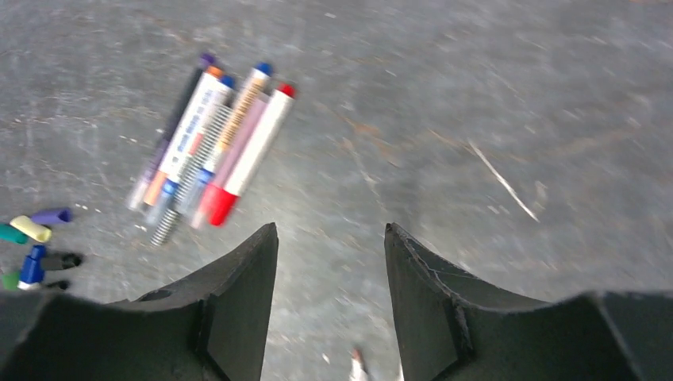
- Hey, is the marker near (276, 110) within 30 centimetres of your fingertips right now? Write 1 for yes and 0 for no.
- 1
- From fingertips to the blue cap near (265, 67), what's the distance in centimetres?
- Roughly 16.4 centimetres.
